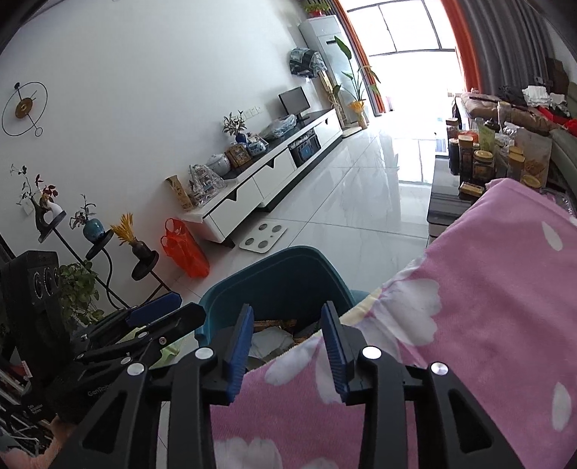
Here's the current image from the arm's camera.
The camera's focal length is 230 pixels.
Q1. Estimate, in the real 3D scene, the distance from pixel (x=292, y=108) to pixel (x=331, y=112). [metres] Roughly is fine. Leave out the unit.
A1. 0.46

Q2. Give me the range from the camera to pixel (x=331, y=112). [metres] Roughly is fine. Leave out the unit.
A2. 2.38

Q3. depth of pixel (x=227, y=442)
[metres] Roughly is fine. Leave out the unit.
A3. 0.11

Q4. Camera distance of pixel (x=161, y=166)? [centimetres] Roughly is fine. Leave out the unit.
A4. 145

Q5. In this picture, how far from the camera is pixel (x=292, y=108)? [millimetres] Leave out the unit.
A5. 2270

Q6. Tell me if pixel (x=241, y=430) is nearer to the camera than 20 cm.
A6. Yes.

